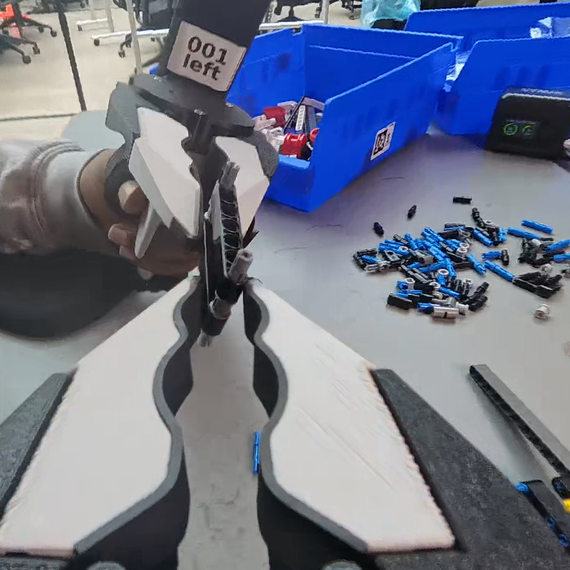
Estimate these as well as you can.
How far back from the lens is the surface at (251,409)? The surface at (251,409) sits about 0.257 meters away.
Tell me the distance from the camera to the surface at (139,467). It's about 0.069 meters away.
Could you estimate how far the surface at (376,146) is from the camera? Somewhere near 0.509 meters.
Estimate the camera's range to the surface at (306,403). About 0.087 meters.
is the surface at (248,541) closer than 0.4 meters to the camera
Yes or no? Yes.
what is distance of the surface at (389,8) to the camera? It's 2.870 meters away.
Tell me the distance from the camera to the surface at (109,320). It's 0.313 meters away.
